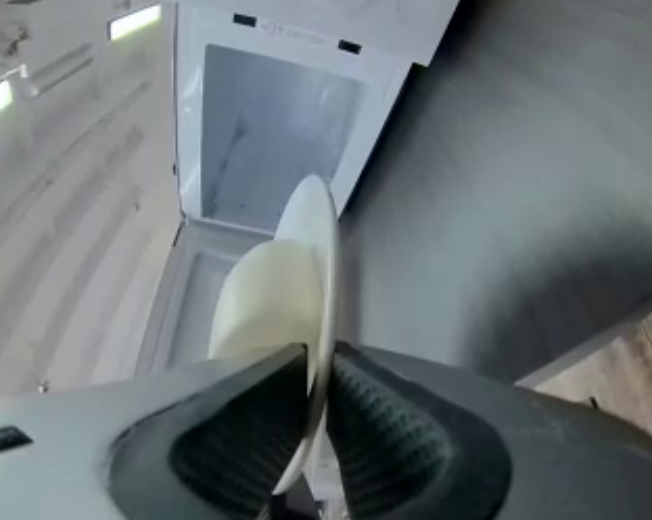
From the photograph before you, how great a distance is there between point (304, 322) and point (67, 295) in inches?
204.52

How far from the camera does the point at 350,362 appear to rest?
102mm

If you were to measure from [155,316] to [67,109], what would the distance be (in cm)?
411.1

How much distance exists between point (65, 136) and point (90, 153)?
609 millimetres

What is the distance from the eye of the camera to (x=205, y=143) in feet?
1.207

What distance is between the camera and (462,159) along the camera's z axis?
0.215 metres

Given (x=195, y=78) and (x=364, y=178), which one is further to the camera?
(x=364, y=178)

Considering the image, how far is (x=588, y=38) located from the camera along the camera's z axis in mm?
105

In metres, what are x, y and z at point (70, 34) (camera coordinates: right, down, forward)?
(-2.279, -1.852, 1.821)

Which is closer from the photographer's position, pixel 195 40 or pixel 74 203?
pixel 195 40

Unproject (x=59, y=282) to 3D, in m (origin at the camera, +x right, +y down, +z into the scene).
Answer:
(-3.547, 0.470, 3.548)

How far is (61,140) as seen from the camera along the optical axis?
9.512 feet

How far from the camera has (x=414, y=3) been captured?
195 millimetres

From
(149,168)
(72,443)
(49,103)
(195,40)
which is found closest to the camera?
(72,443)

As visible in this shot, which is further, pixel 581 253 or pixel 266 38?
pixel 266 38

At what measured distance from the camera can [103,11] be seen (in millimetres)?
2139

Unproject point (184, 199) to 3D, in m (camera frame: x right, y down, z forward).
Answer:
(-0.211, -0.085, 0.441)

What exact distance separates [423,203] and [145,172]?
5.747 m

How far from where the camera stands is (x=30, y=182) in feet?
8.457

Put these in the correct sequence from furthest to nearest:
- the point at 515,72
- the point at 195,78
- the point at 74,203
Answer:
the point at 74,203 > the point at 195,78 > the point at 515,72

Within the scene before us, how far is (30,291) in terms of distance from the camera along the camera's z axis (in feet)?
9.727

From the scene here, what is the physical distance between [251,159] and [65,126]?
3982 mm

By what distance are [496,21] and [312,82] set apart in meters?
0.430
